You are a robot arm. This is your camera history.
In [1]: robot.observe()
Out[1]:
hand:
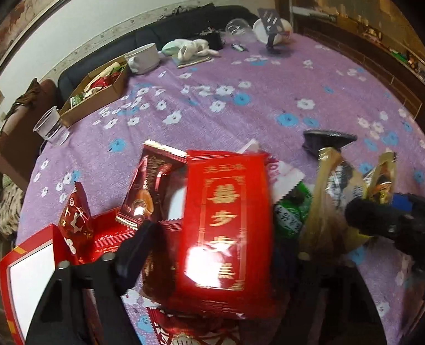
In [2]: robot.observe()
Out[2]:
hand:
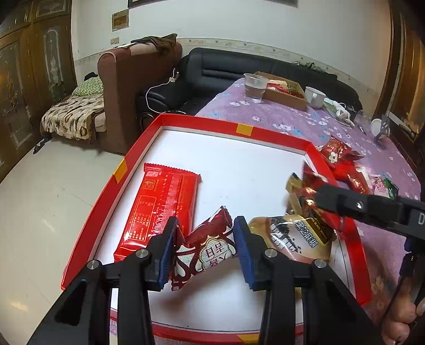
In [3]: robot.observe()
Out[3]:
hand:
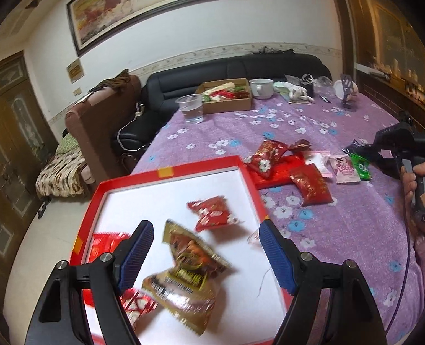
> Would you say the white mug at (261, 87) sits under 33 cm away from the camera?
no
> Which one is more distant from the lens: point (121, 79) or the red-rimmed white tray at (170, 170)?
point (121, 79)
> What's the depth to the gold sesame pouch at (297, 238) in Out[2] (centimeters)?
about 10.3 cm
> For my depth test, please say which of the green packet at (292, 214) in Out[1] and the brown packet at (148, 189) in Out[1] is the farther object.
the brown packet
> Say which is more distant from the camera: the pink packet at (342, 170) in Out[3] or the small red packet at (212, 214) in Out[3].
the pink packet
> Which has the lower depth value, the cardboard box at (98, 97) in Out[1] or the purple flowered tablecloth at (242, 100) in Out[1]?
the purple flowered tablecloth
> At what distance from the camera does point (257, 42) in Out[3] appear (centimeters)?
about 129.7 cm
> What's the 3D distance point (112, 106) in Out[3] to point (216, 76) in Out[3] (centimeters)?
about 92.8 cm
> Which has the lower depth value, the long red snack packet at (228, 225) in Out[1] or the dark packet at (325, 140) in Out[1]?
the long red snack packet
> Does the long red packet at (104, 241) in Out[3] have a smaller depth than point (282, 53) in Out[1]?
yes
